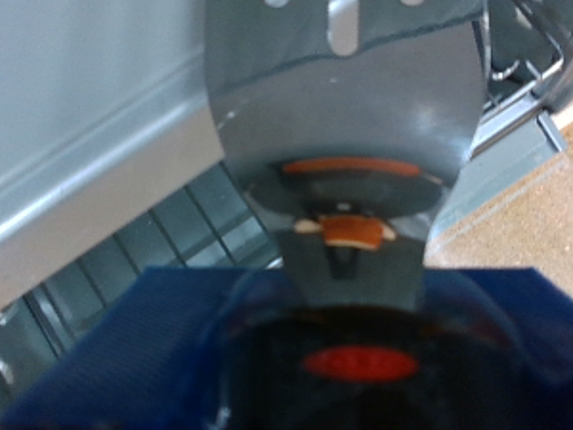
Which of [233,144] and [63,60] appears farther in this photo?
[63,60]

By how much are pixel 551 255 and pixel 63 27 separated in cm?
31.7

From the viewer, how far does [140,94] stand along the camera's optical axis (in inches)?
5.36

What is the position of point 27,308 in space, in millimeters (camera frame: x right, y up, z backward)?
(-111, -40, -252)

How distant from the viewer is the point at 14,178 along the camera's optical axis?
0.440 feet

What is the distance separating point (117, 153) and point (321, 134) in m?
0.056

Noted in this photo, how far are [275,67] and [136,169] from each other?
53 millimetres

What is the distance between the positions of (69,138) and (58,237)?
2.5 centimetres

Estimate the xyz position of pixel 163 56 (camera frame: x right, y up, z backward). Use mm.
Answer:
(-28, 37, -135)

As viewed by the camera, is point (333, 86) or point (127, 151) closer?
point (333, 86)

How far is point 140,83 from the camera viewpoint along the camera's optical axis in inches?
5.33

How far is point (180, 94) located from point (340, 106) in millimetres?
48

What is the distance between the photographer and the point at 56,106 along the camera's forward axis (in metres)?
0.135

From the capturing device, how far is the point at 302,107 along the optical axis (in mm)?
105

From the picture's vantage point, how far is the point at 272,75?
0.346ft

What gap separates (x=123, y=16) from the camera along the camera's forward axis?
0.447ft

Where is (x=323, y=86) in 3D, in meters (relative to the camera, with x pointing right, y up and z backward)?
(0.007, 0.023, -0.104)

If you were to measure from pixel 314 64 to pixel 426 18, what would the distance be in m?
0.021

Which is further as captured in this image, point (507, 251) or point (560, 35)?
point (507, 251)

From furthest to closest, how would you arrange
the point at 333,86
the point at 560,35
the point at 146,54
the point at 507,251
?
1. the point at 507,251
2. the point at 560,35
3. the point at 146,54
4. the point at 333,86

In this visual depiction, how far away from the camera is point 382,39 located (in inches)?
4.06

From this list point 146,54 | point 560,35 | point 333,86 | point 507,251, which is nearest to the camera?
point 333,86

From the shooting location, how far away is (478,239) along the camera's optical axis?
1.197 feet
